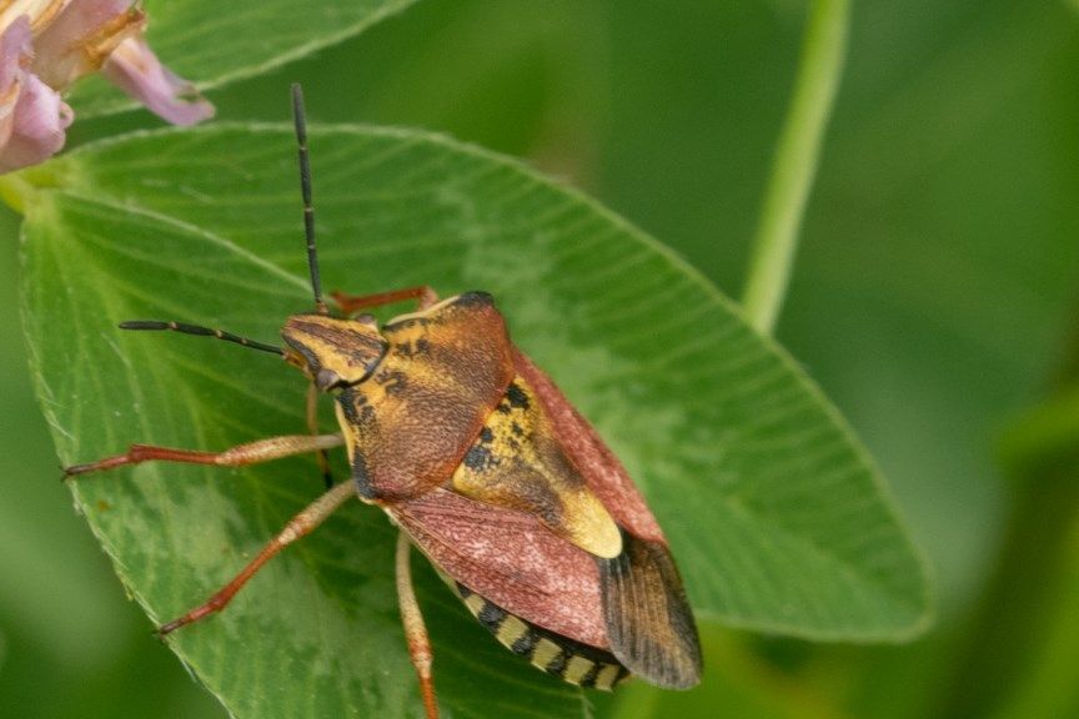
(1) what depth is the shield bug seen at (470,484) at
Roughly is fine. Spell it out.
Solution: six centimetres
